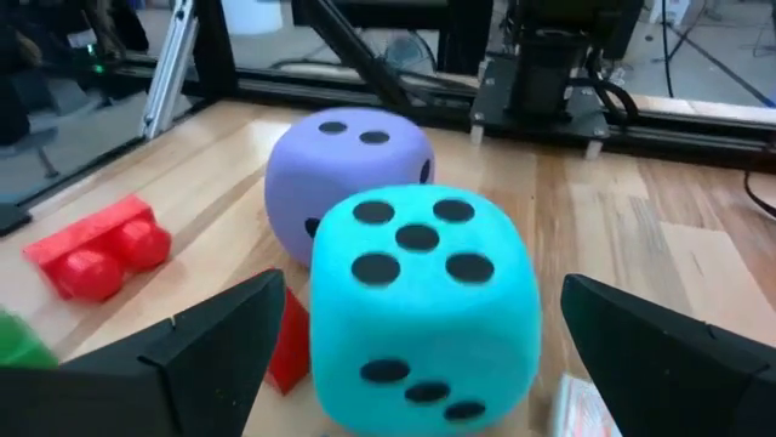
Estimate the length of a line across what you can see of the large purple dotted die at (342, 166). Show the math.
True span ≈ 10.1 cm
Edges: (268, 217), (409, 121)
Span in the image = √((409 - 268)² + (217 - 121)²) = 171 px
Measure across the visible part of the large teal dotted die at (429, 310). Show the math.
True span ≈ 8.1 cm
Edges: (309, 310), (540, 310)
Span in the image = 540 - 309 = 231 px
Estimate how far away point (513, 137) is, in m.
0.39
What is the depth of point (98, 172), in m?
0.34
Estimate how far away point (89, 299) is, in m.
0.22
